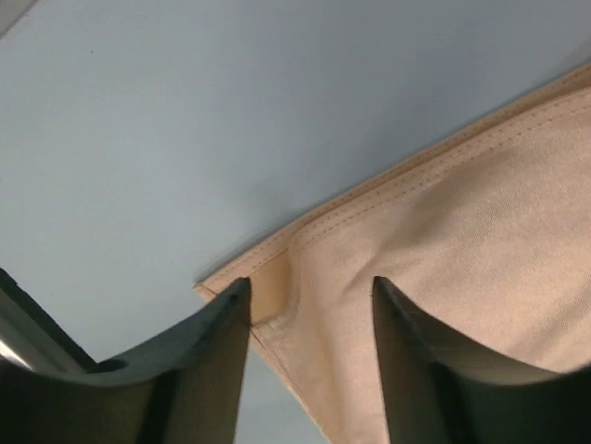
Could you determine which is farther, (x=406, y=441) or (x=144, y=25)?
(x=144, y=25)

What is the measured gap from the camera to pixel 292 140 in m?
0.154

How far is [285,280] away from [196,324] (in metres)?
0.082

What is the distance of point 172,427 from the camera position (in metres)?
0.067

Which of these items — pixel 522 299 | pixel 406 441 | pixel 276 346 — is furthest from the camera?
pixel 276 346

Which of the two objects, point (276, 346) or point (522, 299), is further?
point (276, 346)

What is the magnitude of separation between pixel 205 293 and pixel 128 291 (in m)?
0.040

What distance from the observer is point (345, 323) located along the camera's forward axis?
7.27 inches

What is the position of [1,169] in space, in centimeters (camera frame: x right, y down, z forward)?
(-12.6, -2.2, 18.6)

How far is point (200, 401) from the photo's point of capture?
0.082m

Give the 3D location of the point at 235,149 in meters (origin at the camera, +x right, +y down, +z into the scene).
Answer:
(-0.022, -0.027, 0.160)

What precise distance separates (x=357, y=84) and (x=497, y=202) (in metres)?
0.065

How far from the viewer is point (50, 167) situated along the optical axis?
0.181 m

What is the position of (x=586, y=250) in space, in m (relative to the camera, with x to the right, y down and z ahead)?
(0.107, 0.010, 0.149)

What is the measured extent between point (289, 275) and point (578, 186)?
0.372 feet

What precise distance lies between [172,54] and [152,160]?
4.1 cm

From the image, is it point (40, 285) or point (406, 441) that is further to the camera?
point (40, 285)

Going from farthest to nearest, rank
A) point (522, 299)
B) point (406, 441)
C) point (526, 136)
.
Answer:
point (522, 299) > point (526, 136) > point (406, 441)

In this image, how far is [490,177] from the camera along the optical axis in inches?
5.75

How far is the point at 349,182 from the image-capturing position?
0.157 m

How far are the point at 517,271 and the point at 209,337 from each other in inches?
4.87

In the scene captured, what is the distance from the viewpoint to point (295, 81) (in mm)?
145

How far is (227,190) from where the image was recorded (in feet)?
0.552
